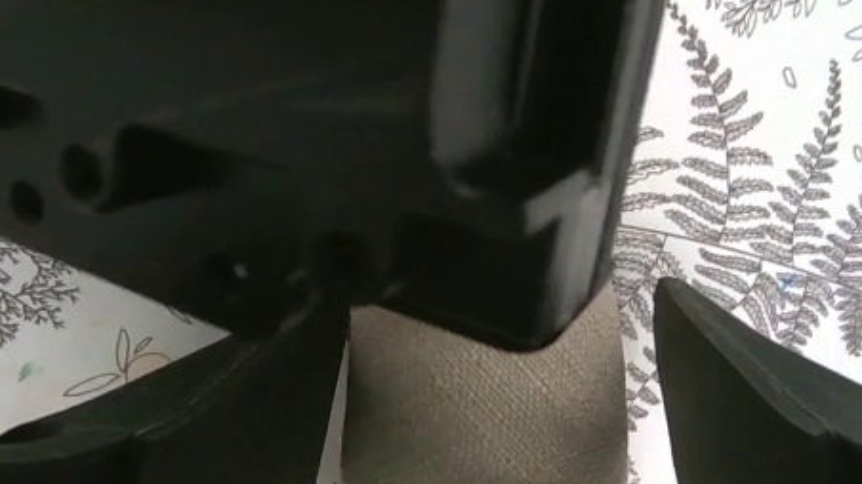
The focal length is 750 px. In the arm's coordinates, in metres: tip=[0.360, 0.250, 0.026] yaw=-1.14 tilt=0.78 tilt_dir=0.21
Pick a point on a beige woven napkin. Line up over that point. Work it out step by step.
Beige woven napkin: at (485, 454)
Spot straight below the gripper: (486, 284)
Offset right in the picture ≈ -0.005 m
Offset up in the picture ≈ -0.023 m
Picture right, in the arm's axes = (cos(yaw), sin(yaw)) = (cos(-1.14), sin(-1.14)) = (0.418, -0.909)
Picture up, in the arm's axes = (-sin(yaw), cos(yaw)) = (0.909, 0.418)
Move = offset right × picture right + offset up × picture up = -0.005 × (0.418, -0.909) + (-0.023) × (0.909, 0.418) = (-0.023, -0.005) m
Target = tip + move = (0.360, 0.250) + (-0.023, -0.005) = (0.337, 0.245) m
Distance to move = √((-0.023)² + (-0.005)²) = 0.024 m
Already lined up (within 0.02 m)? 0.024 ≥ 0.02, so no
